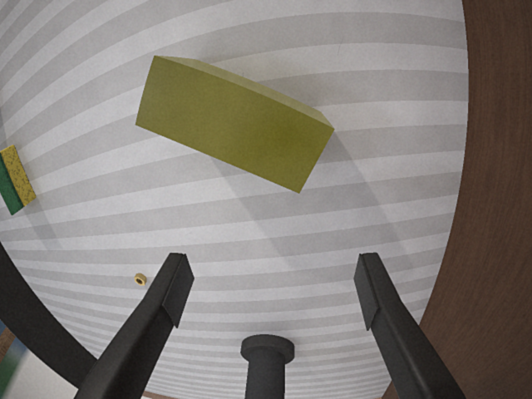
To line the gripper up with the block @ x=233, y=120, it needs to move 23 mm to the left.
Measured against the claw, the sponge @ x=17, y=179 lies left.
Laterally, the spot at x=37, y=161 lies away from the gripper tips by 330 mm to the left.
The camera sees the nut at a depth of 282 mm.
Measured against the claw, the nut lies left.
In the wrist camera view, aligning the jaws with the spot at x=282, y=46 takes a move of 3 mm to the right and 95 mm up.
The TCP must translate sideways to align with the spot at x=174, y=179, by 104 mm to the left.
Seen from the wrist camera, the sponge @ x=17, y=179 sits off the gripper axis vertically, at 2 mm up.
